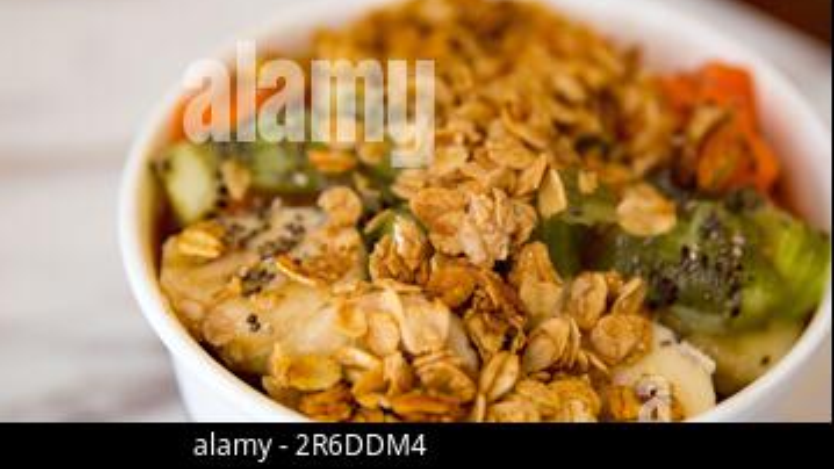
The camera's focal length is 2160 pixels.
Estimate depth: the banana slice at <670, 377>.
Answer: 40.3 centimeters.
